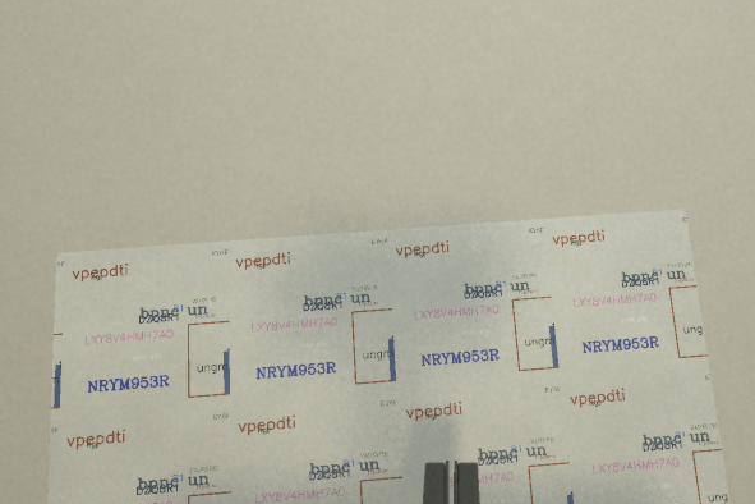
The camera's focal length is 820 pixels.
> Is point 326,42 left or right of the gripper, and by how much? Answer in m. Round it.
0.04 left
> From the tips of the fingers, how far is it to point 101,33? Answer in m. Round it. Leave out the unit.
0.21
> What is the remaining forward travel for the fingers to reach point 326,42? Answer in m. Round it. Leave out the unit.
0.13
